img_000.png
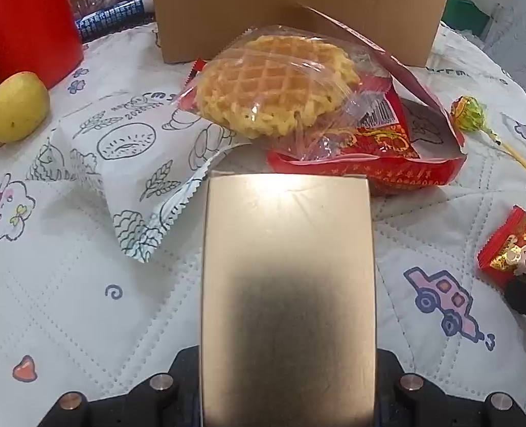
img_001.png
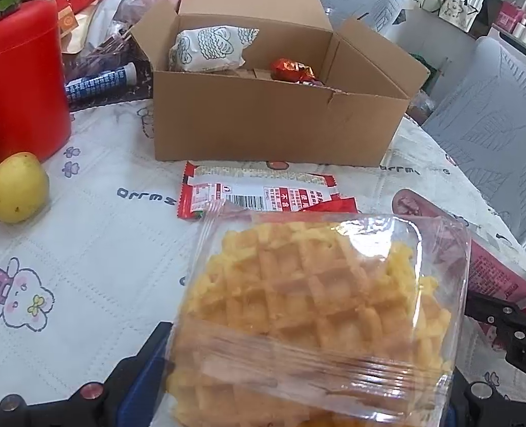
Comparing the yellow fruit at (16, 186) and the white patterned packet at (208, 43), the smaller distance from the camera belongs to the yellow fruit.
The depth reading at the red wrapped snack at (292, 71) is 409mm.
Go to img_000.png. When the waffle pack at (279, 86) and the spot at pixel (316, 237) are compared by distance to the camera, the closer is the spot at pixel (316, 237).
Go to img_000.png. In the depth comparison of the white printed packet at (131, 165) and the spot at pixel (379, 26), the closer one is the white printed packet at (131, 165).
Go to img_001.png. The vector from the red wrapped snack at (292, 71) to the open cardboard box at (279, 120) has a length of 196mm.
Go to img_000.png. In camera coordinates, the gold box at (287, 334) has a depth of 69mm.
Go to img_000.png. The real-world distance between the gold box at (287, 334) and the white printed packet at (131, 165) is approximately 91mm.
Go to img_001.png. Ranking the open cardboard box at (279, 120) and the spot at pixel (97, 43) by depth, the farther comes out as the spot at pixel (97, 43).
